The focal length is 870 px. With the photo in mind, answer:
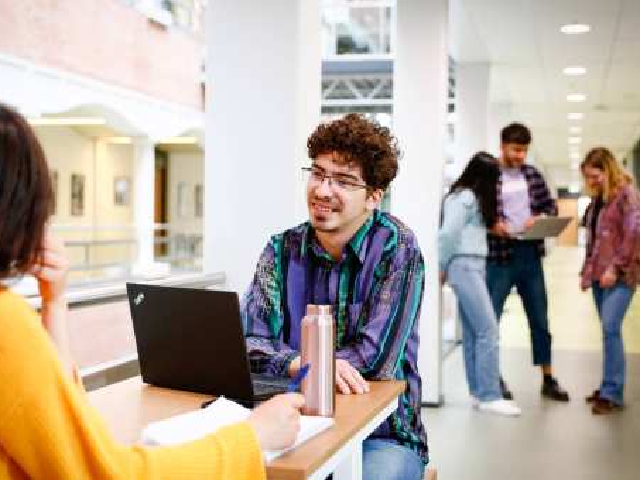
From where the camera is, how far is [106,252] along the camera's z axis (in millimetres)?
20482

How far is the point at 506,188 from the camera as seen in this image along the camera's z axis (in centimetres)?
566

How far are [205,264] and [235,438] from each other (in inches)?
92.5

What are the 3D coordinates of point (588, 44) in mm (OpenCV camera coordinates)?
(2372, -1731, 7817)

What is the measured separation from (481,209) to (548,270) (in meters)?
16.7

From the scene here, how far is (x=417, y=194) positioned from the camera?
556 centimetres

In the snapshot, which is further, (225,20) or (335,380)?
(225,20)

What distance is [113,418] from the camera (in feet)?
6.00

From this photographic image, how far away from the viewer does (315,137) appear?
2394mm

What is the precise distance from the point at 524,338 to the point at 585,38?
3.03m

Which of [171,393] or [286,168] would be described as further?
[286,168]

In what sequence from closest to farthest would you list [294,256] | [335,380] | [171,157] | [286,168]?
[335,380]
[294,256]
[286,168]
[171,157]

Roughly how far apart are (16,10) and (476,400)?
8901mm

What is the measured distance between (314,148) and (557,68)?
7290 mm

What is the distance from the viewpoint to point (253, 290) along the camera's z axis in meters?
2.43

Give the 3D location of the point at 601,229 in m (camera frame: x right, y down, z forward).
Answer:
(1.80, -0.07, 5.66)

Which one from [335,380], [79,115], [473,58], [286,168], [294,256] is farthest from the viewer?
[79,115]

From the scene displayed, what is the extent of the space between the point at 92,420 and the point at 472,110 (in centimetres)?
816

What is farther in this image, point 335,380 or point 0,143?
point 335,380

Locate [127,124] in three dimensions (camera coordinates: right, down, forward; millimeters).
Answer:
(-3445, -2066, 15479)

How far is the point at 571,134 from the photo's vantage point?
53.5ft

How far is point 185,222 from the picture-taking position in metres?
25.2

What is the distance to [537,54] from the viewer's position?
8.35 meters
